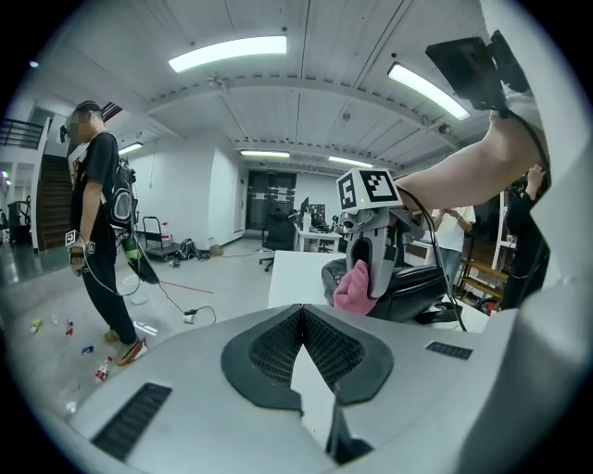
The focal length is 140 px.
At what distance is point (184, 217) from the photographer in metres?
2.578

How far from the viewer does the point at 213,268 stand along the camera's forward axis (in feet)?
7.063

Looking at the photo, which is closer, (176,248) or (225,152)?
(176,248)

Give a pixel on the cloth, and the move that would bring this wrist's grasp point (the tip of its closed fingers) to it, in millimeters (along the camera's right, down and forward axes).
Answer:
(354, 287), offset (63, 13, 63)

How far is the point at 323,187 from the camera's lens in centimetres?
478.3

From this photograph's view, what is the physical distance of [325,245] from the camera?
12.245 feet

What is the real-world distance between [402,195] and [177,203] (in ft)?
12.471

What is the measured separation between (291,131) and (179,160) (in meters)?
2.667

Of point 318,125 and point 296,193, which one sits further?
point 296,193

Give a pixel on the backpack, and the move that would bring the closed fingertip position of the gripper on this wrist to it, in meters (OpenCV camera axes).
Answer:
(411, 283), offset (0.189, 0.029, 0.094)

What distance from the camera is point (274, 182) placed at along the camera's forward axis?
4626 millimetres

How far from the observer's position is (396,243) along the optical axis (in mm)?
181

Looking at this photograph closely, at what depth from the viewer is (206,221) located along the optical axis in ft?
8.777

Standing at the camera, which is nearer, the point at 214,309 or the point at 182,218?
the point at 214,309

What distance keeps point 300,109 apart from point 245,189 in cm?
330.0

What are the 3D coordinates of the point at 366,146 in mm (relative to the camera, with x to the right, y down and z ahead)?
(1641, -2261, 2954)

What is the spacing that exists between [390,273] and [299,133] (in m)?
3.561

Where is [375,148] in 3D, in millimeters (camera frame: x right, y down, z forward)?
(1890, -2237, 2940)

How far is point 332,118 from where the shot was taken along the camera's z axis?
2.114 meters
